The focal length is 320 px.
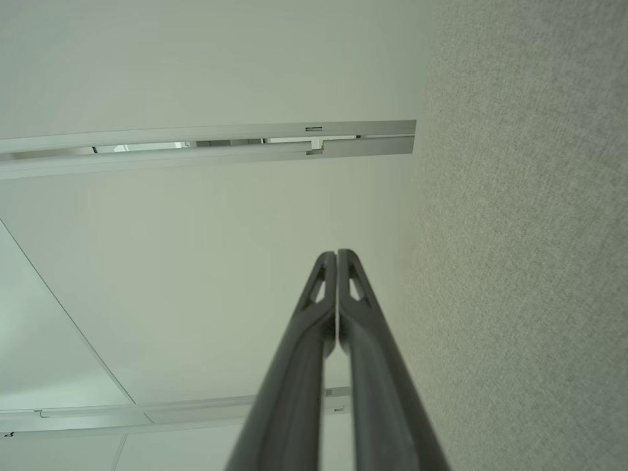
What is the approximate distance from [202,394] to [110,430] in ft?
1.574

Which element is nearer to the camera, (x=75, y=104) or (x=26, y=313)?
(x=75, y=104)

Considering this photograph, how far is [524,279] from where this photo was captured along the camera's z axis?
187 mm

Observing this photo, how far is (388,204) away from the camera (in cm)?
79.3

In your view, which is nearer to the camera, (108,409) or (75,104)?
(75,104)

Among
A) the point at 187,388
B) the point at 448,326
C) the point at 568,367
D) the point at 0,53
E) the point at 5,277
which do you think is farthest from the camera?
the point at 187,388

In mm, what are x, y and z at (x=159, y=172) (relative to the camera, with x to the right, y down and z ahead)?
(-351, -143, 742)

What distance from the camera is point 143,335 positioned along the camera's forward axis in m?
1.055

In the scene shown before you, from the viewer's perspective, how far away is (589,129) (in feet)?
0.452

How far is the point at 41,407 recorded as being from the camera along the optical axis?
1.291 meters

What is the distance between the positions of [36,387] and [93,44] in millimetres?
1285

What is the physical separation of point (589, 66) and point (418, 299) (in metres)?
0.291

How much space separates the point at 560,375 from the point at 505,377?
0.052m

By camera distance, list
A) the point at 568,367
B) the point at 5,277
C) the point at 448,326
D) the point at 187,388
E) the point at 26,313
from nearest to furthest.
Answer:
the point at 568,367, the point at 448,326, the point at 5,277, the point at 26,313, the point at 187,388

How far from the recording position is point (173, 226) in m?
0.823

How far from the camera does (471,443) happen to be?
26.2cm

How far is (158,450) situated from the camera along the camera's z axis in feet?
4.202

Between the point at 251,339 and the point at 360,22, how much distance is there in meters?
0.932

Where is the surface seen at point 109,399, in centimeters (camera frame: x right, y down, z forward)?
(-80.0, 64.2, 126.9)

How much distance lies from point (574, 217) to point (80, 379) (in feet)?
4.997

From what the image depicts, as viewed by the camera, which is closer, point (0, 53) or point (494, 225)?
point (494, 225)

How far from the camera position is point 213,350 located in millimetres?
1107

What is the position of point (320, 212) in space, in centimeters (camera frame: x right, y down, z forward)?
(1.6, -5.8, 80.4)
